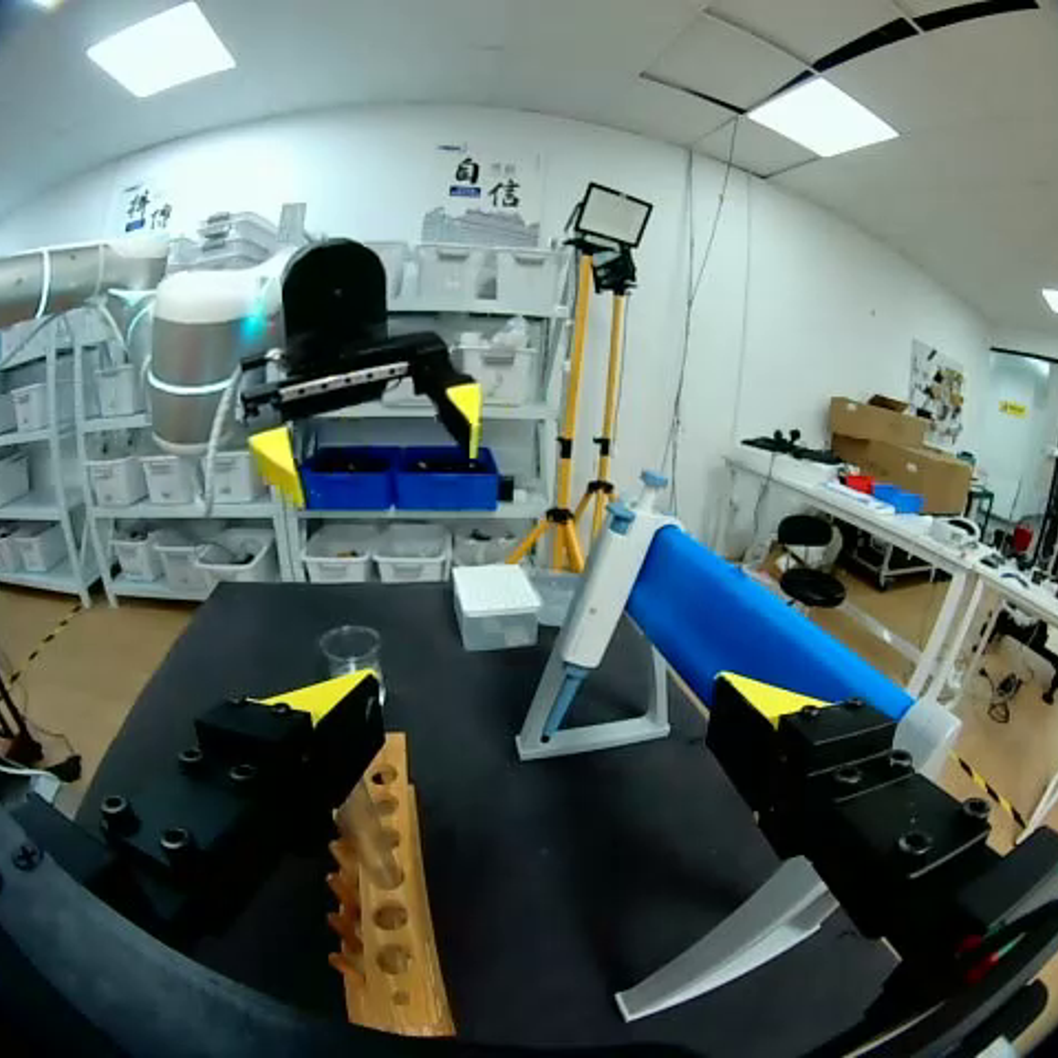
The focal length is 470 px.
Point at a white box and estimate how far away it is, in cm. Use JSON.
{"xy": [492, 596], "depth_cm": 61.4}
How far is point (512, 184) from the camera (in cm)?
197.5
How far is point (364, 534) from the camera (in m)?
2.09
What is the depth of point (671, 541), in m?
0.29
